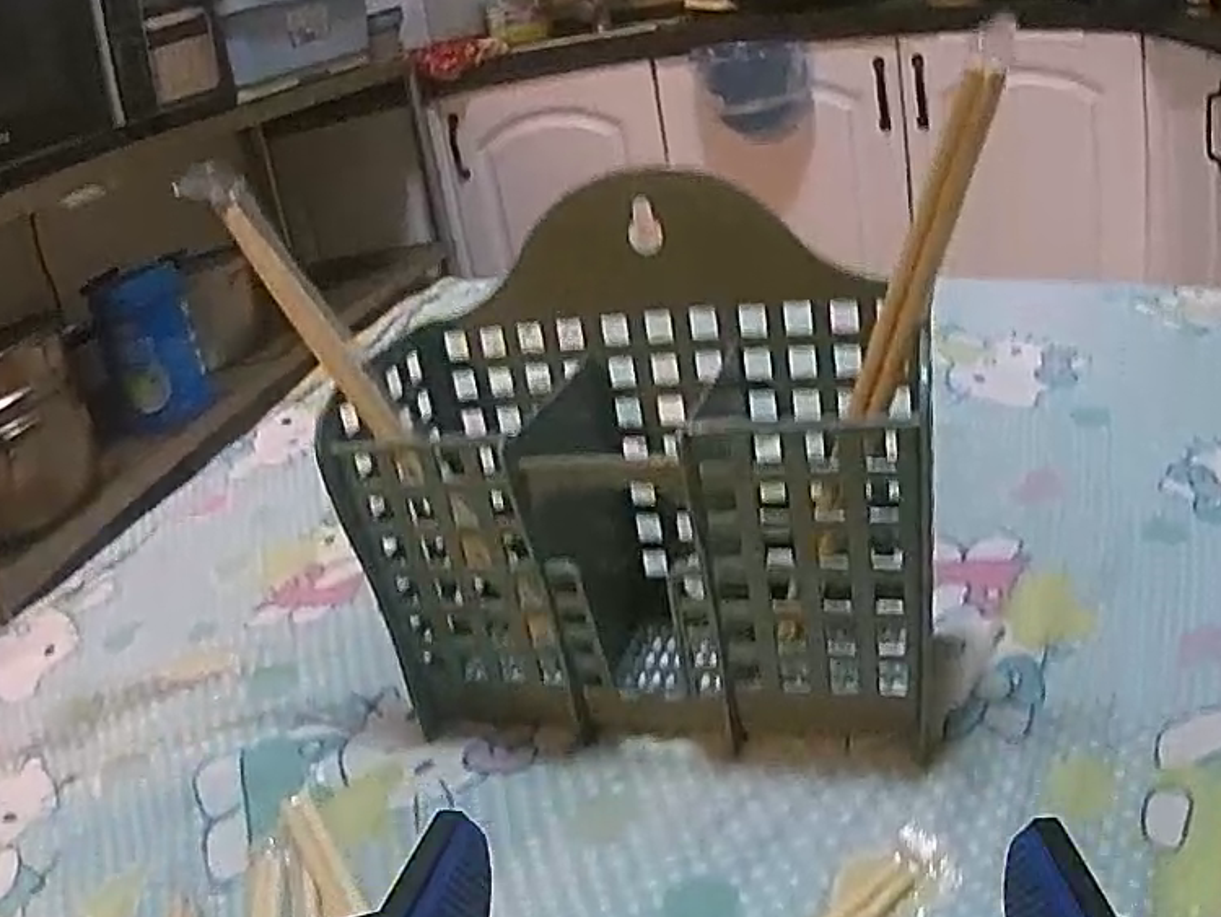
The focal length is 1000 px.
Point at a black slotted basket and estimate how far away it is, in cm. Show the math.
Position in the image: (634, 522)
Edges: (623, 733), (642, 171)
Size in the image = √((642 − 623)² + (733 − 171)²) = 562 px
True size ≈ 17.5 cm
Depth = focal length × true size ÷ size in the image = 1000 × 17.5 ÷ 562 = 31.1 cm
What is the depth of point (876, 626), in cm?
27.4
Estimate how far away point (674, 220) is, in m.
0.292
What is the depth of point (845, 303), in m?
0.300
